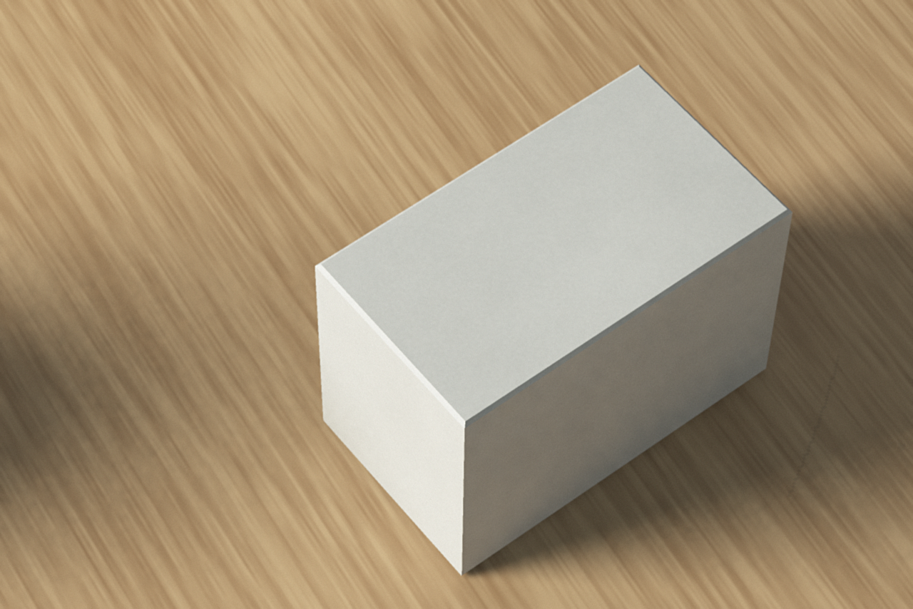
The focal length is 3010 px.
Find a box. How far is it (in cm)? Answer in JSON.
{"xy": [549, 315], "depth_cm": 57.8}
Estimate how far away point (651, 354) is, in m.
0.596
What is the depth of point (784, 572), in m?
0.613
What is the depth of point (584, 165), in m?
0.598
